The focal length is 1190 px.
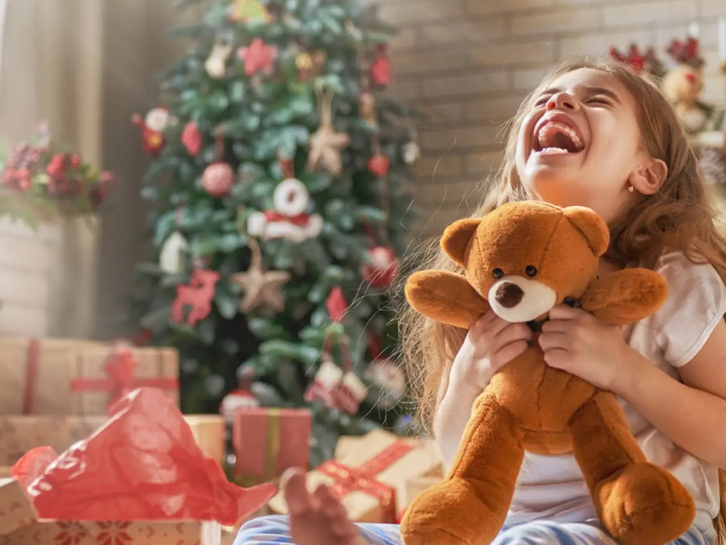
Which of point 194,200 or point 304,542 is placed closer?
point 304,542

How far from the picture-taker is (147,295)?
3.60 meters

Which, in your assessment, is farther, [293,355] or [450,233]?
[293,355]

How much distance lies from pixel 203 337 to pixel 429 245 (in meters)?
1.88

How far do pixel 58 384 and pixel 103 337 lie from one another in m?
0.91

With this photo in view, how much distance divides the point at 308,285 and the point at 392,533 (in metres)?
2.10

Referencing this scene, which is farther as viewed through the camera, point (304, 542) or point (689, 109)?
point (689, 109)

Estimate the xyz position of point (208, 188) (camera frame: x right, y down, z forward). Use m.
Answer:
(-0.45, -0.24, 3.41)

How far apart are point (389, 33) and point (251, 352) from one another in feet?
3.46

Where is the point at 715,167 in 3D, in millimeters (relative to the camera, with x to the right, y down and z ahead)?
(943, -280, 3205)

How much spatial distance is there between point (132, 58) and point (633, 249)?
3034 mm

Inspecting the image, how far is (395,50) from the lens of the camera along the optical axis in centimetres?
404

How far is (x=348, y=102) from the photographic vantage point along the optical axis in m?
3.46

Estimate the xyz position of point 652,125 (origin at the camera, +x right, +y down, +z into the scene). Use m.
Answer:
(0.34, -0.17, 1.39)

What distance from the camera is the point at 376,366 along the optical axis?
330 centimetres

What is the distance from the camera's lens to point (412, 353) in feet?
5.30

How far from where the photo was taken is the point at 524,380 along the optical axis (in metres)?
1.15

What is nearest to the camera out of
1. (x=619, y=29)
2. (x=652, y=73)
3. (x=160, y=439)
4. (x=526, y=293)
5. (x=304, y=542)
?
(x=304, y=542)

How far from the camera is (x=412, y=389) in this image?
161 centimetres

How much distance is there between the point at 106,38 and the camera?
399cm

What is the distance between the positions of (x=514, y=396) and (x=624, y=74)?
0.47 metres

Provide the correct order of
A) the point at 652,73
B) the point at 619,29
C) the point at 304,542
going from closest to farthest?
the point at 304,542 → the point at 652,73 → the point at 619,29

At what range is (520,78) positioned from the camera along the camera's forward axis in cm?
390
